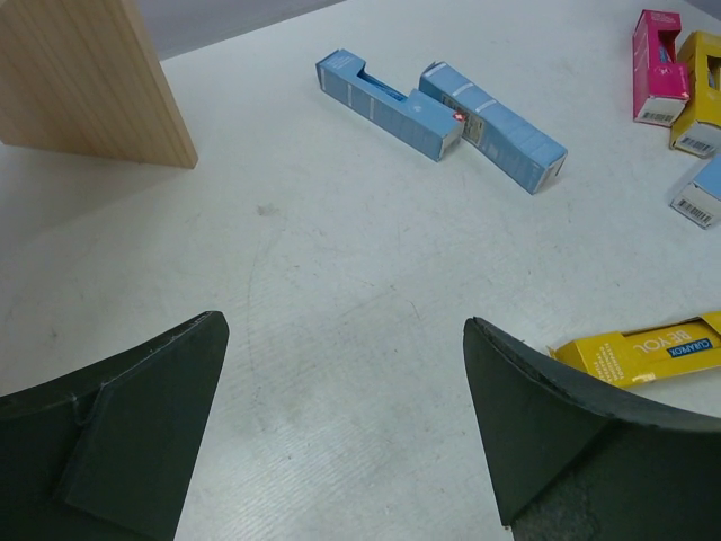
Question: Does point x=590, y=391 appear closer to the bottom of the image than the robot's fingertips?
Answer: Yes.

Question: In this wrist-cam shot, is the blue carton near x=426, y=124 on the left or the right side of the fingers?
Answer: The side of the gripper that the blue carton near x=426, y=124 is on is the right.

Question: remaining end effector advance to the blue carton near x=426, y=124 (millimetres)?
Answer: The gripper's remaining advance to be level with the blue carton near x=426, y=124 is 285 millimetres.

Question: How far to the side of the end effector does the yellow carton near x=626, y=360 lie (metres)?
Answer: Measured sideways from the fingers, the position of the yellow carton near x=626, y=360 is 0.185 metres right.

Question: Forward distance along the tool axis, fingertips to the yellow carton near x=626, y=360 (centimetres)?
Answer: Measured along the approach axis, the fingertips are short of the yellow carton near x=626, y=360 by 6.5 centimetres.

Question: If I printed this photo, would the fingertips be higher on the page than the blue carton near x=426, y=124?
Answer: No.

